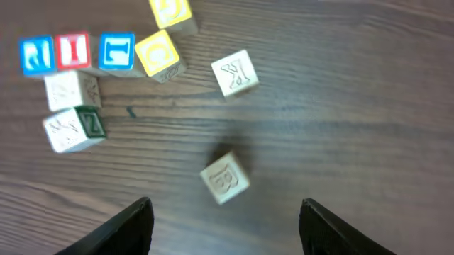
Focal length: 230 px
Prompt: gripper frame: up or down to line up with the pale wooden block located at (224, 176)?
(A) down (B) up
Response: A

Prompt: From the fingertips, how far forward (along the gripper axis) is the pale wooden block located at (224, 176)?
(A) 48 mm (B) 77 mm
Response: B

